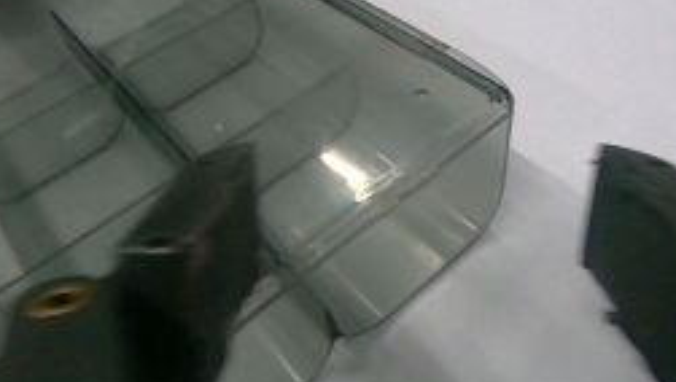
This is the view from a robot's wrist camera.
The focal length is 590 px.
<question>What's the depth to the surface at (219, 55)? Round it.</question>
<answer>24cm</answer>
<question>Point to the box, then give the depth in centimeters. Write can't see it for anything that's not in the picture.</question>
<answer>(171, 122), 22cm</answer>
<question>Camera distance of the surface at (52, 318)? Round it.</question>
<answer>7cm</answer>
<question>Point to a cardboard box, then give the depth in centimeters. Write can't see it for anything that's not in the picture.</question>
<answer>can't see it</answer>
